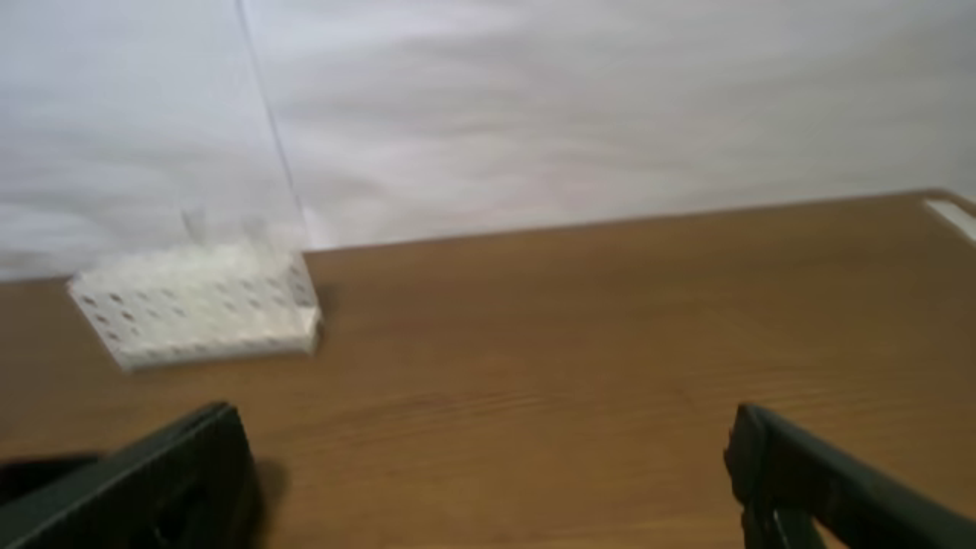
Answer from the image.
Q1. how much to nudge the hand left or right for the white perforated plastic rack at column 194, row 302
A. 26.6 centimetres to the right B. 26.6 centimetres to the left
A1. B. 26.6 centimetres to the left

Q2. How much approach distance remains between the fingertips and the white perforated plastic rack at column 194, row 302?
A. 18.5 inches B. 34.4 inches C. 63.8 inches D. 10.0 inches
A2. D. 10.0 inches

